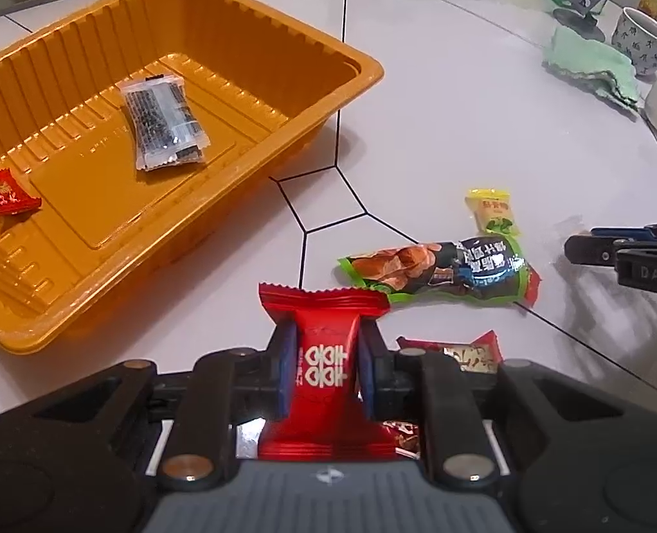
Prompt: Tell me the distance between the surface at <295, 238> and the surface at <58, 363>. Measure in inches. Answer in JSON.
Response: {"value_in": 6.2}

Prompt: What depth would a depth sensor at the camera report for the surface at <571, 284>? Measure in inches. Answer in JSON.
Response: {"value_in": 12.0}

Prompt: The surface at <593, 225> to the surface at <604, 366>, how far? Measure in inches. Answer in JSON.
Response: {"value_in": 4.9}

Prompt: Which one's further back, the surface at <472, 300> or the surface at <593, 225>? Answer in JSON.
Response: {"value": "surface at <593, 225>"}

